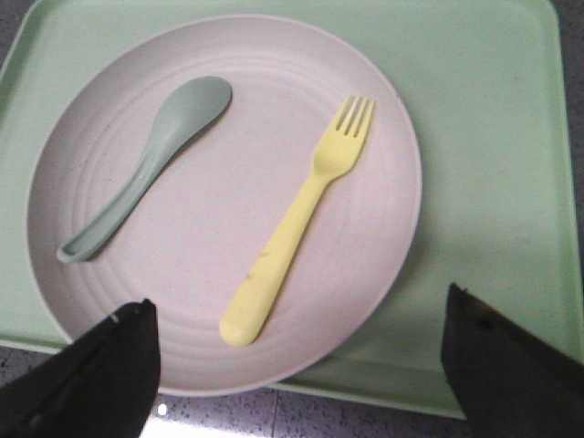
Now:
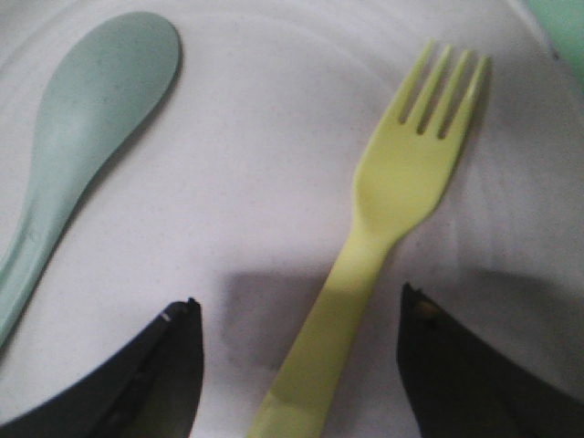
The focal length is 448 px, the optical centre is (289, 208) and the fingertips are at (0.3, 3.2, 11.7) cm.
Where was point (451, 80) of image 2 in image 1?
[359, 111]
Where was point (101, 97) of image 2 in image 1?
[191, 107]
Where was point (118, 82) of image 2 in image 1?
[200, 101]
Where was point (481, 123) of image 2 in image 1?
[373, 131]
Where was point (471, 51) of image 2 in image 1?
[368, 98]
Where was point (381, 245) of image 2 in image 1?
[323, 180]
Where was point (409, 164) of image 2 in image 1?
[339, 146]
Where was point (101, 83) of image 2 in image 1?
[193, 101]
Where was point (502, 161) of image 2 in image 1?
[382, 147]
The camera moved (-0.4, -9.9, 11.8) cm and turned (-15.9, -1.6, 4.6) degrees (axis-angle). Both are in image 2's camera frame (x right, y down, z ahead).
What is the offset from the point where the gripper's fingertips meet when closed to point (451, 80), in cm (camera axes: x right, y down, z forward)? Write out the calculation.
Same point in image 1: (359, 111)
Lens distortion: small
Without the rotation = (359, 111) rotated by (15.9, 1.6, -4.6) degrees = (366, -39)
Shift in y = -39 - 80 = -119 px
Pixels from centre = -39 - 208 = -247 px
Depth = (focal length * move down - pixels from centre * move ahead) / shift = (448 * (-9.9) - (-247) * 11.8) / (-119) = (-4435.2 - (-2914.6)) / (-119) = -1520.6 / (-119) = 12.8 cm
Right of the camera = (x - centre x) * depth / focal length = (451 - 289) * 12.8 / 448 = 4.6 cm
Down from the camera = (y - centre y) * depth / focal length = (80 - 208) * 12.8 / 448 = -3.7 cm
Offset = (right, down, depth) - fingertips = (4.6, -3.7, 12.8) - (0.3, 3.2, 11.7) = (4.3, -6.9, 1.1) cm
Between the fingers? no
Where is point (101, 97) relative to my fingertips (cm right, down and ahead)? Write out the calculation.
Same point in image 1: (191, 107)
Lens distortion: small
Without the rotation = (191, 107) rotated by (15.9, 1.6, -4.6) degrees = (180, -26)
Shift in y = -26 - 97 = -123 px
Pixels from centre = -26 - 208 = -234 px
Depth = (focal length * move down - pixels from centre * move ahead) / shift = (448 * (-9.9) - (-234) * 11.8) / (-123) = (-4435.2 - (-2761.2)) / (-123) = -1674 / (-123) = 13.6 cm
Right of the camera = (x - centre x) * depth / focal length = (101 - 289) * 13.6 / 448 = -5.7 cm
Down from the camera = (y - centre y) * depth / focal length = (97 - 208) * 13.6 / 448 = -3.4 cm
Offset = (right, down, depth) - fingertips = (-5.7, -3.4, 13.6) - (0.3, 3.2, 11.7) = (-6.0, -6.6, 1.9) cm
Between the fingers? no
